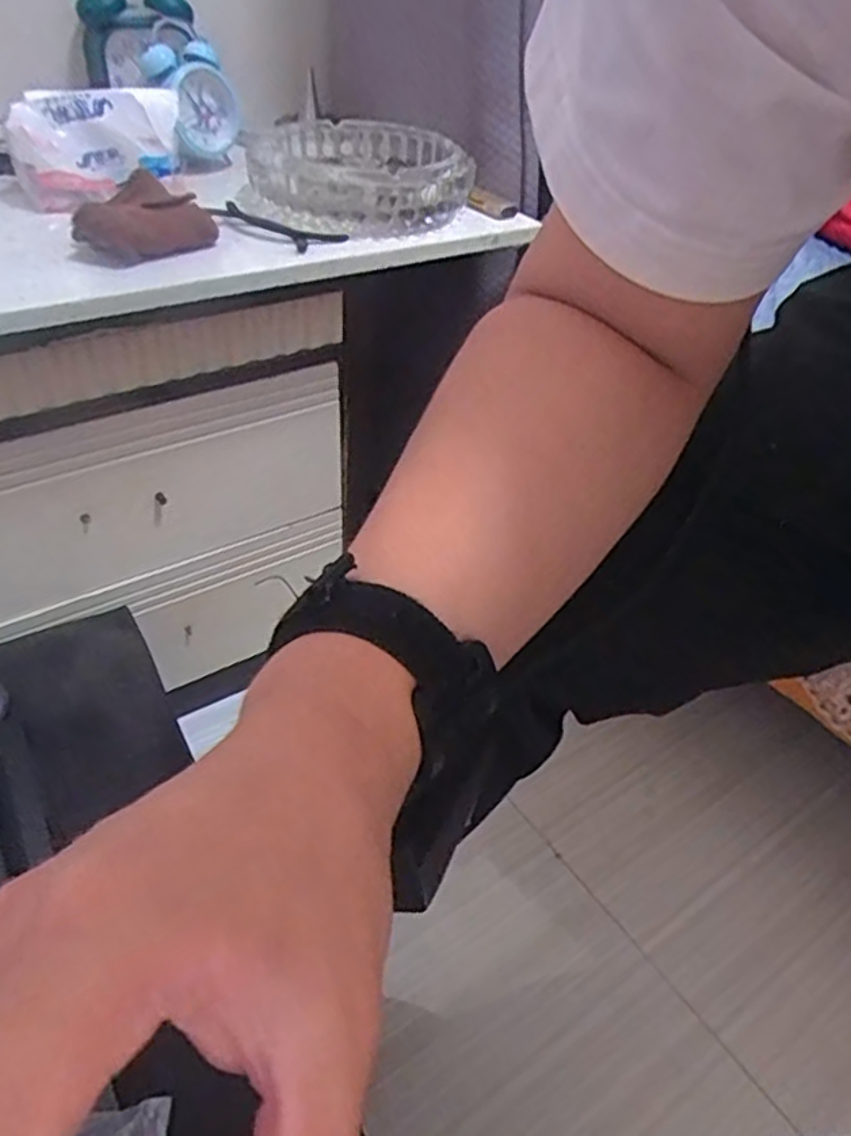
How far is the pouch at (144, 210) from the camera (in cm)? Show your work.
Opposite edges: (74, 239), (206, 209)
True size ~ 9.9 cm
Apparent size = sqrt((206 - 74)**2 + (239 - 209)**2) = 135 px
Focal length ~ 780 px
Depth = focal length * true size / apparent size = 780 * 9.9 / 135 = 57.2 cm
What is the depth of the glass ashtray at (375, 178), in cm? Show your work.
Opposite edges: (247, 175), (476, 175)
True size ~ 19.9 cm
Apparent size = 476 - 247 = 229 px
Depth = focal length * true size / apparent size = 780 * 19.9 / 229 = 67.8 cm
